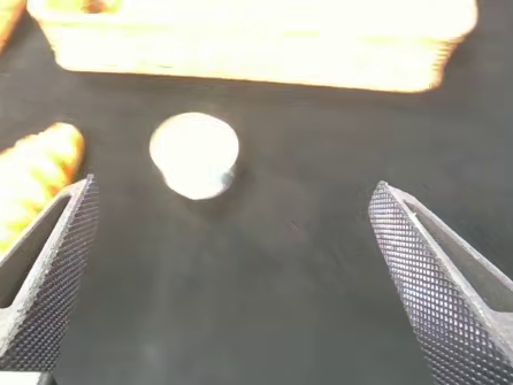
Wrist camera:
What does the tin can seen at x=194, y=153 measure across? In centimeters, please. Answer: The tin can seen at x=194, y=153: about 7.0 cm.
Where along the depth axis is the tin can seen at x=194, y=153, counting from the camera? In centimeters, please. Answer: I'd say 30.4 cm.
